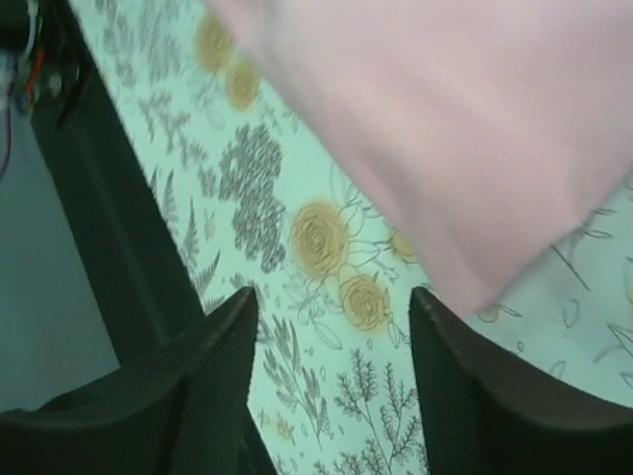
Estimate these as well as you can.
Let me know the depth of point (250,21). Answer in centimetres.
29.8 cm or so.
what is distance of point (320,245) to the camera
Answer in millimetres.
Looks like 286 mm.
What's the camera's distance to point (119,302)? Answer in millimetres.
I'd estimate 434 mm.
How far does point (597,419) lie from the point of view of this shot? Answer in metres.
That's 0.064 m.
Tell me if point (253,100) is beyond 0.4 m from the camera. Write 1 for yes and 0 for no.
0
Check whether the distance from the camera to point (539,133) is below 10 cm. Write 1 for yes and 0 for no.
0
